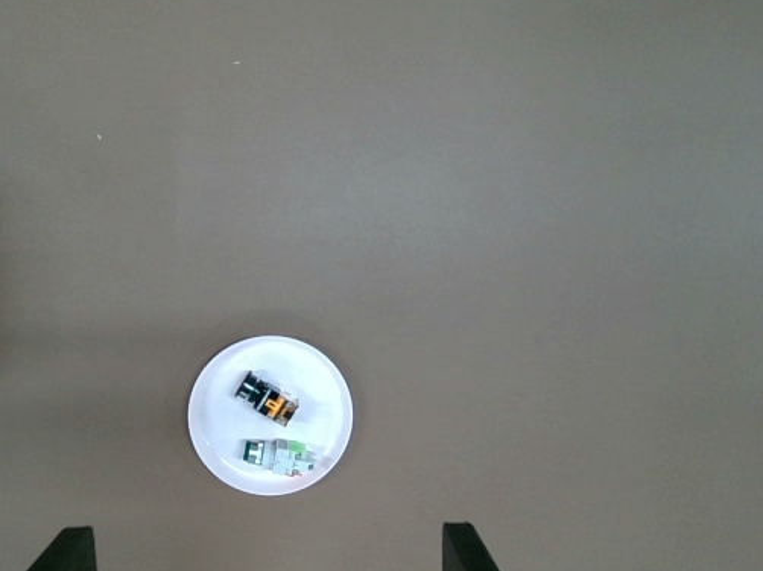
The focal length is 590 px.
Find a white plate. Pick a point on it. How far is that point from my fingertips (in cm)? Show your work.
Where the fingertips would meet: pixel (268, 535), depth ≈ 16.4 cm
White plate: pixel (224, 421), depth ≈ 67.3 cm
Forward = object depth - fingertip depth = 67.3 - 16.4 = 50.9 cm
Right of the fingertips ≈ -8.5 cm
Down from the fingertips ≈ 5.5 cm
Distance = sqrt(forward^2 + right^2 + down^2) = sqrt(50.9^2 + (-8.5)^2 + 5.5^2) = 51.9 cm
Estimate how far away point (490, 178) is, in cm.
65.9
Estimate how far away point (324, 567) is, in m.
0.705
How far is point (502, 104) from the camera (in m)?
0.649
